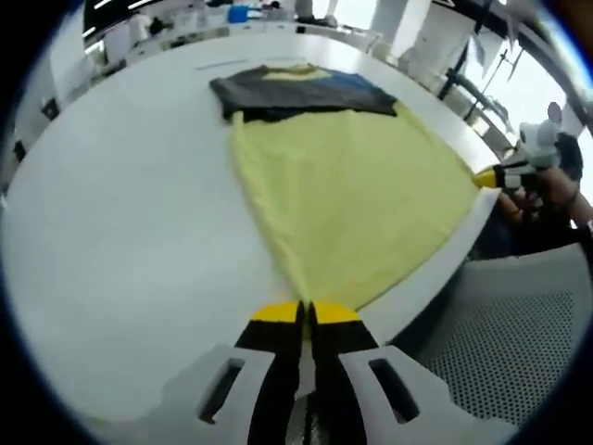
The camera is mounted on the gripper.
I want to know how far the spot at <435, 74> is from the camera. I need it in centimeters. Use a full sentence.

Along the camera's viewing axis, the spot at <435, 74> is 129 cm out.

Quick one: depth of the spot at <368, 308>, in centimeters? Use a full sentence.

The spot at <368, 308> lies at roughly 13 cm from the camera.

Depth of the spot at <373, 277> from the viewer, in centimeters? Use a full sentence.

The distance from the camera to the spot at <373, 277> is 14 cm.

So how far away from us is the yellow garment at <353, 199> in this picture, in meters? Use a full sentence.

Looking through the camera, the yellow garment at <353, 199> is about 0.17 m away.

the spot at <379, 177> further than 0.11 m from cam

yes

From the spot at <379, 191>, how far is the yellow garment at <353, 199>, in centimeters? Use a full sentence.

The spot at <379, 191> and the yellow garment at <353, 199> are 3 cm apart.

